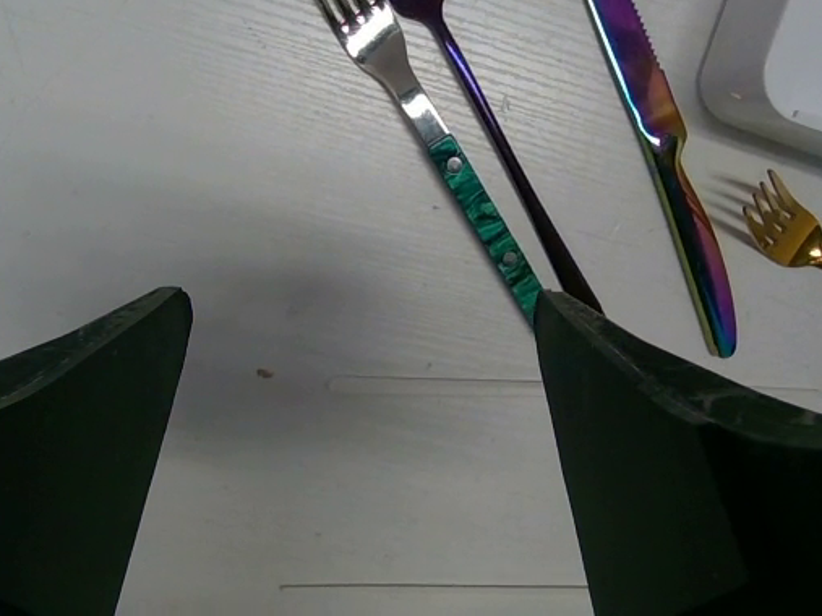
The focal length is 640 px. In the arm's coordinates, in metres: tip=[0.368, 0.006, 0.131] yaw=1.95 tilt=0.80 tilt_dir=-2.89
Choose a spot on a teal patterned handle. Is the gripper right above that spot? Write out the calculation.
Teal patterned handle: at (482, 216)
Spot straight below the gripper: (333, 246)
Offset right in the image ≈ 0.061 m
Offset up in the image ≈ 0.013 m
Image right, in the arm's axes = (cos(yaw), sin(yaw)) = (cos(1.95), sin(1.95)) = (-0.370, 0.929)
Image up, in the arm's axes = (-sin(yaw), cos(yaw)) = (-0.929, -0.370)
Move = offset right × image right + offset up × image up = 0.061 × (-0.370, 0.929) + 0.013 × (-0.929, -0.370) = (-0.035, 0.052) m
New position = tip + move = (0.368, 0.006) + (-0.035, 0.052) = (0.333, 0.058) m
Distance to move = √((-0.035)² + 0.052²) = 0.063 m
Lined up (within 0.02 m)? 0.063 ≥ 0.02, so no
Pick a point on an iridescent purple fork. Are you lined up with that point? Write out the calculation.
Iridescent purple fork: at (435, 17)
Spot straight below the gripper: (333, 246)
Offset right in the image ≈ 0.041 m
Offset up in the image ≈ 0.093 m
Image right, in the arm's axes = (cos(yaw), sin(yaw)) = (cos(1.95), sin(1.95)) = (-0.370, 0.929)
Image up, in the arm's axes = (-sin(yaw), cos(yaw)) = (-0.929, -0.370)
Move = offset right × image right + offset up × image up = 0.041 × (-0.370, 0.929) + 0.093 × (-0.929, -0.370) = (-0.102, 0.004) m
New position = tip + move = (0.368, 0.006) + (-0.102, 0.004) = (0.266, 0.010) m
Distance to move = √((-0.102)² + 0.004²) = 0.102 m
Lined up (within 0.02 m)? 0.102 ≥ 0.02, so no
